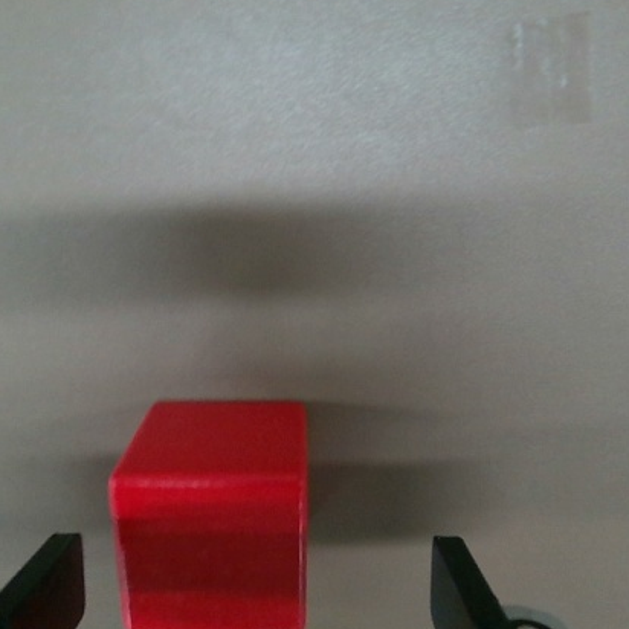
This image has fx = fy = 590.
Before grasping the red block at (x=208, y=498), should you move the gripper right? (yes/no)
No.
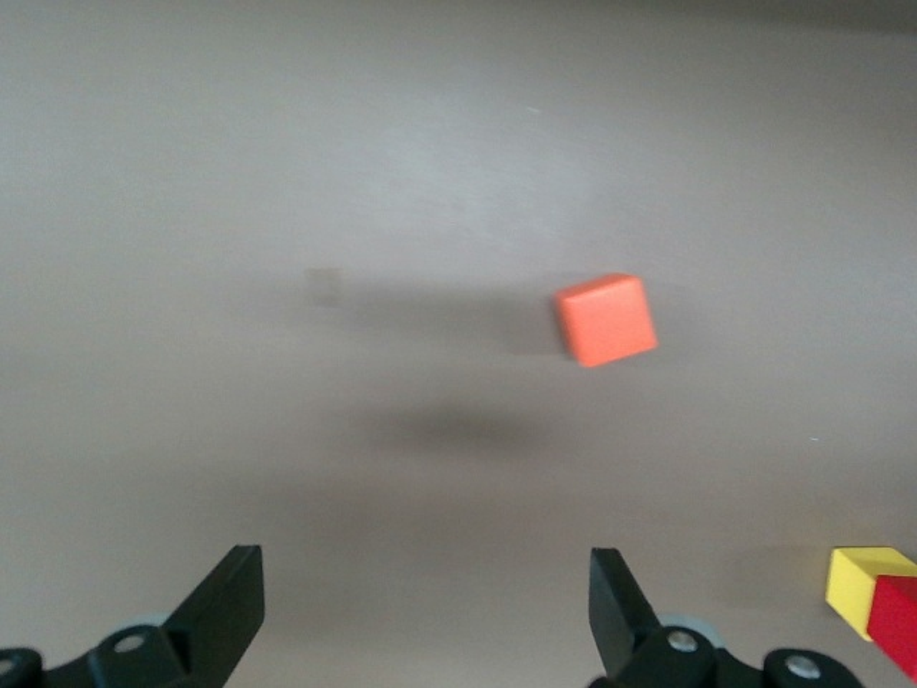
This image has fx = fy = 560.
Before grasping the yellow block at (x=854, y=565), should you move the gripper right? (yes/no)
Yes.
